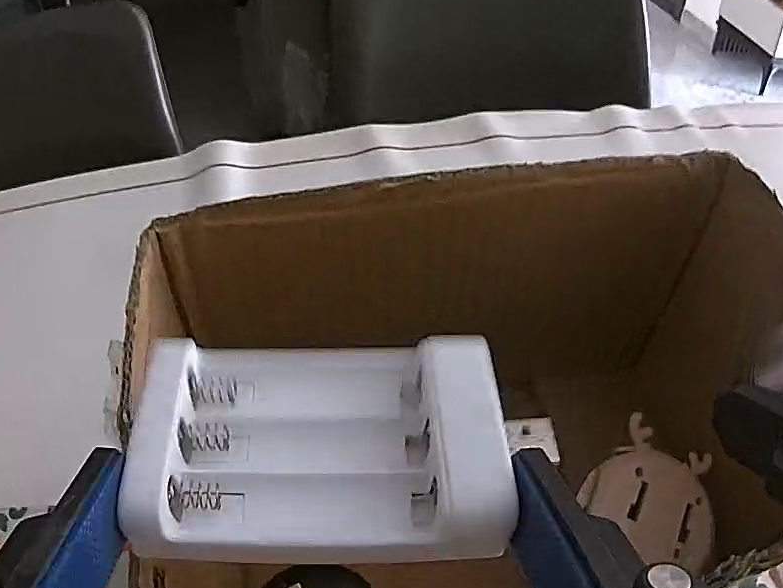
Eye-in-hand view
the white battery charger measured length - 7.4cm
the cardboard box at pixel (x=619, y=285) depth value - 25.7cm
